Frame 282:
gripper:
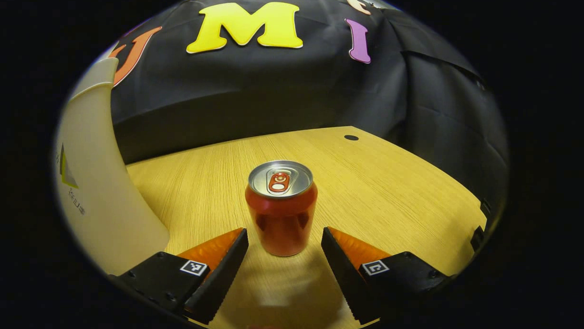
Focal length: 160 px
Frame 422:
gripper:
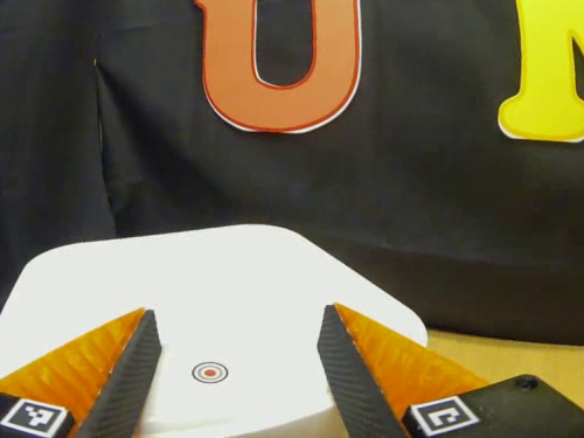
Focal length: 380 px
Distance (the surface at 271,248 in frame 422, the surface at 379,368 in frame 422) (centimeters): 14
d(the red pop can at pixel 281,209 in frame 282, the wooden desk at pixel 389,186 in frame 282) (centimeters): 25
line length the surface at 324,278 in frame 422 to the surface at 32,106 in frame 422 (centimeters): 68
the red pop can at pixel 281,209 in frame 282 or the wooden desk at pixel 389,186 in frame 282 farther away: wooden desk
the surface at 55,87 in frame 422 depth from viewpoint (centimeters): 57
